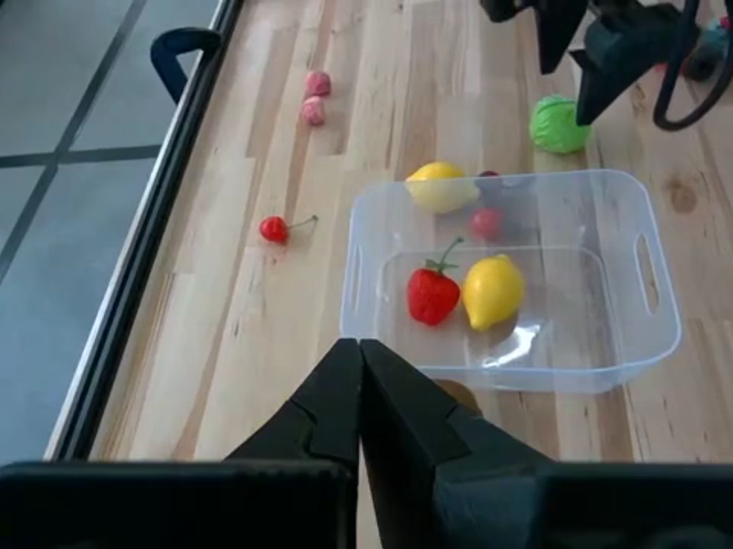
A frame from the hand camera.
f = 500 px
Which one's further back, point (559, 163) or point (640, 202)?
point (559, 163)
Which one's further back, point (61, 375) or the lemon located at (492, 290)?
point (61, 375)
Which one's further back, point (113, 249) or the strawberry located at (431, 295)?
point (113, 249)
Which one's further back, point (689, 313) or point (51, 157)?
point (51, 157)
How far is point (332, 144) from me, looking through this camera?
20.2 inches
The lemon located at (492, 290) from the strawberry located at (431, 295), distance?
1.8 inches
